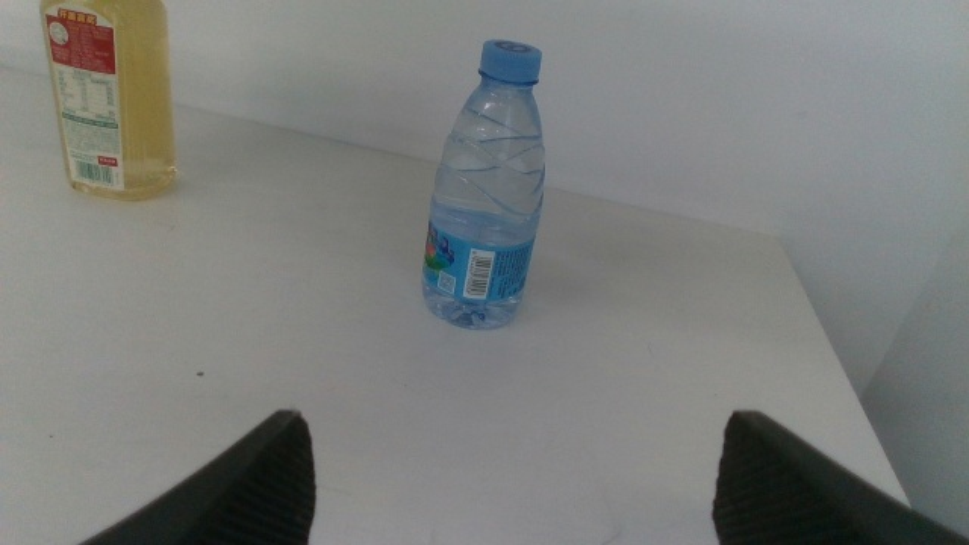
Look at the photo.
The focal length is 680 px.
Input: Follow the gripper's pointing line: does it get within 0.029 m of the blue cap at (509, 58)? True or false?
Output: false
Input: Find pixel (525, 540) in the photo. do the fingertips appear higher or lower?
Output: In the photo, the fingertips appear higher than pixel (525, 540).
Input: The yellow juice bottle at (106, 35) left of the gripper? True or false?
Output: true
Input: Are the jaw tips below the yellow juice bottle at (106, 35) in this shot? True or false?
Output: True.
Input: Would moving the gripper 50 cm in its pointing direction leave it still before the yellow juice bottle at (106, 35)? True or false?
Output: false
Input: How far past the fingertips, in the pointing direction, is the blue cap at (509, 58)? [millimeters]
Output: 266 mm in the pointing direction.
